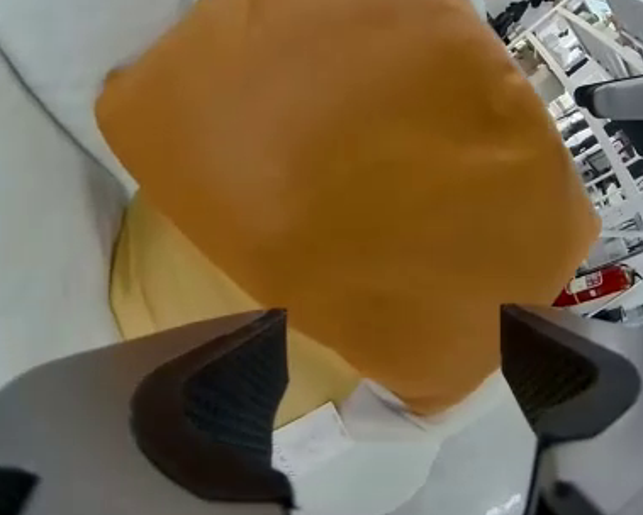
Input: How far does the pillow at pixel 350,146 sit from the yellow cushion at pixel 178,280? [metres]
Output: Roughly 0.203 metres
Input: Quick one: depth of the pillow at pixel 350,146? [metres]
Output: Roughly 0.173 metres
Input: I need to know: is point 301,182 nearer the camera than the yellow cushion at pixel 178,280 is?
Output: Yes
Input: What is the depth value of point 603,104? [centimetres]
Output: Roughly 9.1 centimetres
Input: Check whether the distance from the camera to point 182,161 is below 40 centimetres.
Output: Yes
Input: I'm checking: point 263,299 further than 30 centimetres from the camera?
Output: No
